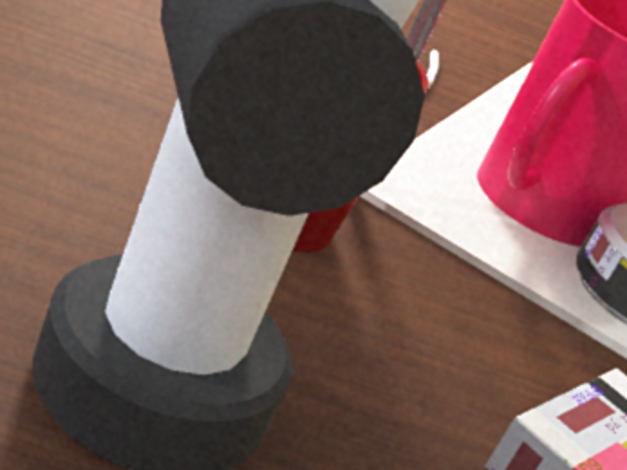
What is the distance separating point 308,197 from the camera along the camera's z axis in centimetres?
36.5

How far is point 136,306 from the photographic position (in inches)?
15.88

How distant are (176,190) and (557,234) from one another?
34.0 cm

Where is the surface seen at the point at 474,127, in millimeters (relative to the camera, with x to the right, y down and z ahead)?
(99, -66, 765)

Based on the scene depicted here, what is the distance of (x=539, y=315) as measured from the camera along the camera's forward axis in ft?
1.996

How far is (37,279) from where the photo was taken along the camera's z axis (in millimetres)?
481

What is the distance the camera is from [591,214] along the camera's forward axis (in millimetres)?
666

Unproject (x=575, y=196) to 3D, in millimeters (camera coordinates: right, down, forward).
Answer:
(140, -20, 659)

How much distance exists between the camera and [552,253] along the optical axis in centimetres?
65.8

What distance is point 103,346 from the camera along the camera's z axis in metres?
0.405

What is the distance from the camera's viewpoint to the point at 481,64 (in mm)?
881

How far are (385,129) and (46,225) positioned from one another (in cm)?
20.9

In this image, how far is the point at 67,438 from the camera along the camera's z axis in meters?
0.413

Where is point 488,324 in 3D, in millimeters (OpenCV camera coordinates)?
(83, 43, 583)
